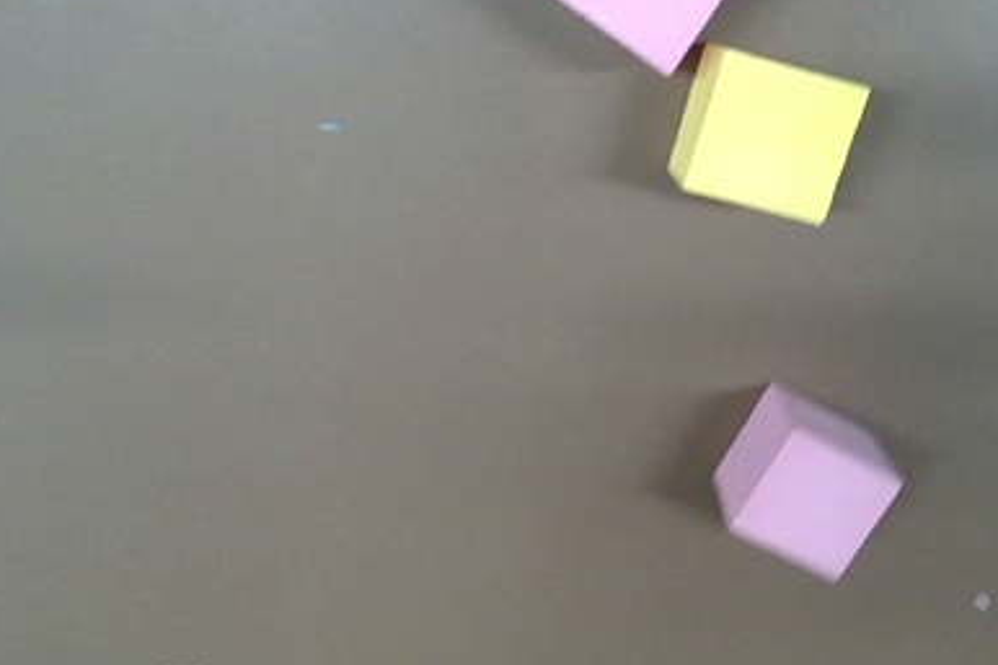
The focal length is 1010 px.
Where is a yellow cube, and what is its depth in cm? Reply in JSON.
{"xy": [766, 128], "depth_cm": 42.2}
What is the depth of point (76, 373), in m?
0.518
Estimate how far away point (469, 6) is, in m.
0.461
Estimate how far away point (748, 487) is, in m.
0.485
